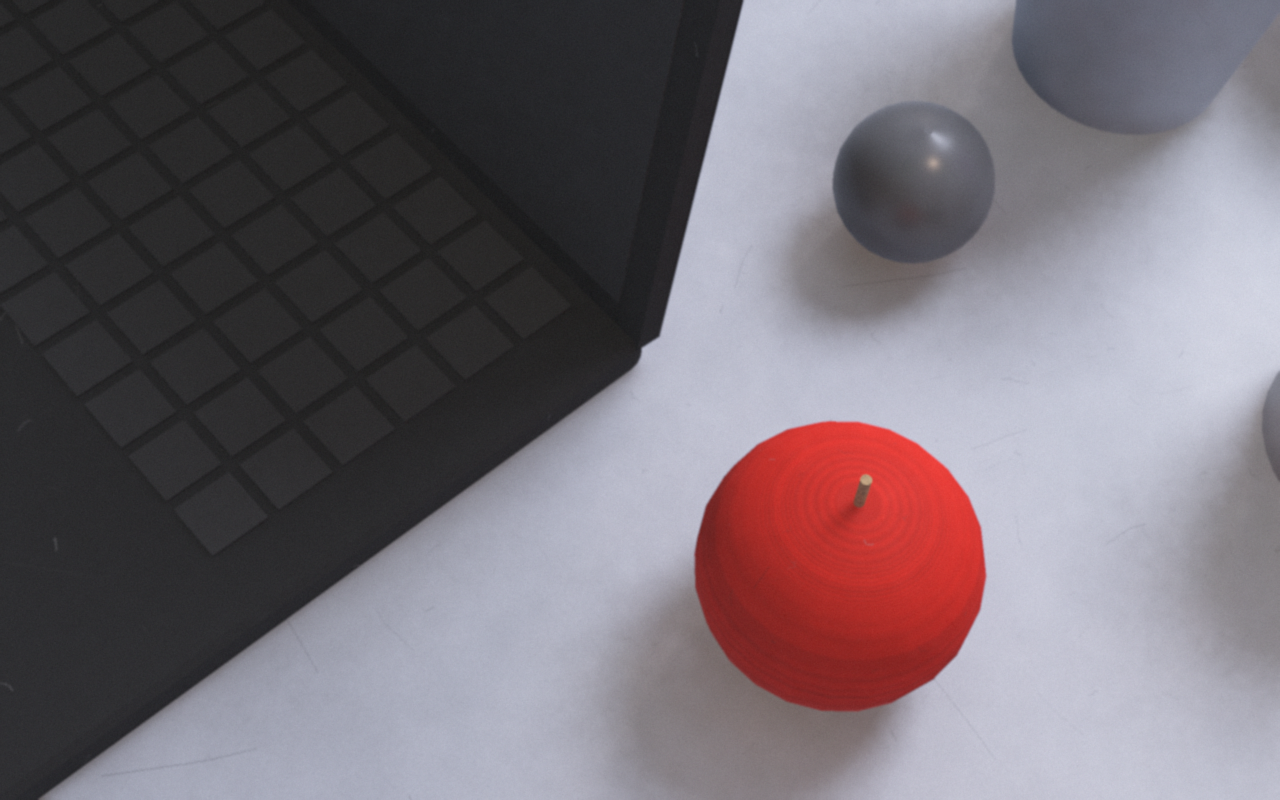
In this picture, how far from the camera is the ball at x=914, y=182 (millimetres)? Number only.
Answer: 486
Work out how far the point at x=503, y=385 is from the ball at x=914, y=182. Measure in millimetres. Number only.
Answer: 116
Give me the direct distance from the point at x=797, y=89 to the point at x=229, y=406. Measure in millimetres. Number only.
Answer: 189
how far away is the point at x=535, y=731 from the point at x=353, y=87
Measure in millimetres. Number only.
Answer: 190
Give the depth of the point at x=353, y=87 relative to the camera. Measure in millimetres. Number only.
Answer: 525
